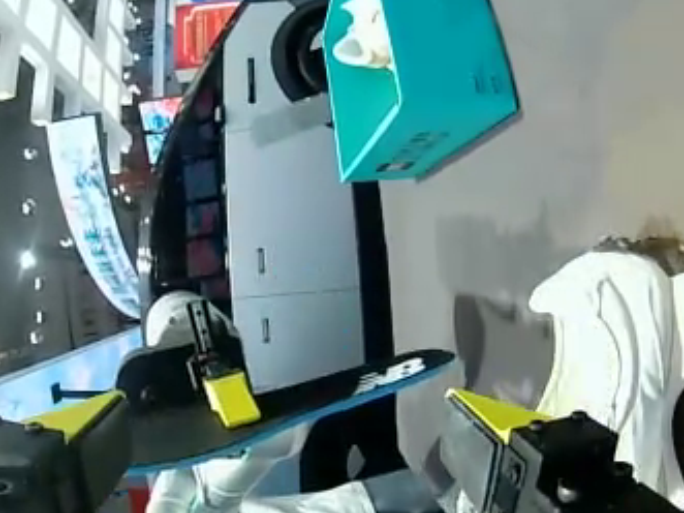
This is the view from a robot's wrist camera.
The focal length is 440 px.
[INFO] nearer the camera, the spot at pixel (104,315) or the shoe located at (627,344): the shoe located at (627,344)
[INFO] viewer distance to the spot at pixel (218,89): 2.66 m
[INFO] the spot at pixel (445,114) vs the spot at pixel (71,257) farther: the spot at pixel (71,257)
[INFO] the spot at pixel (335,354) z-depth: 2.68 m
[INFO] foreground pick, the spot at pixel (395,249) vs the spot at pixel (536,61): the spot at pixel (536,61)
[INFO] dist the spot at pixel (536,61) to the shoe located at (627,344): 0.30 m
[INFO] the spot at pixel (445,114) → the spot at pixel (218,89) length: 2.59 m
